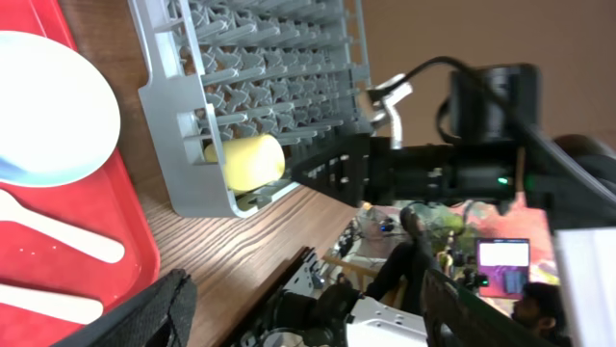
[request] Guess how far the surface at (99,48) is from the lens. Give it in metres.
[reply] 0.327 metres.
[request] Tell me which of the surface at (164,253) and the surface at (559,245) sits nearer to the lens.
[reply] The surface at (559,245).
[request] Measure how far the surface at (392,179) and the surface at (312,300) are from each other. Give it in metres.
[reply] 0.303 metres.
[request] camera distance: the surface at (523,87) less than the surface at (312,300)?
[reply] Yes.
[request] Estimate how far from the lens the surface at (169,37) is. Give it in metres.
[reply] 0.326 metres.
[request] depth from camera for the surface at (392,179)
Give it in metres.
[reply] 0.295 metres.
